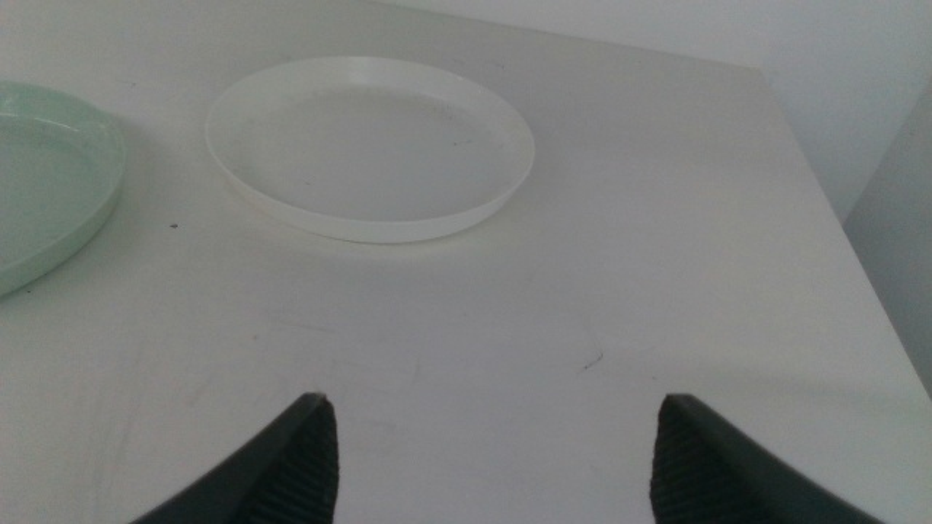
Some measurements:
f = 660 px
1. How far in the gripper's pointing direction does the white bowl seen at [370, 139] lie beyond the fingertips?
31.3 cm
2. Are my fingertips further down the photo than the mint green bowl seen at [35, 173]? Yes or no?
Yes
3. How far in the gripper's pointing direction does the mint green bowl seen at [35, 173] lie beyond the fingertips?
23.7 cm
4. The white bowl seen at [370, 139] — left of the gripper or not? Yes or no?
Yes
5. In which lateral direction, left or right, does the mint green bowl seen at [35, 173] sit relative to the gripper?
Left
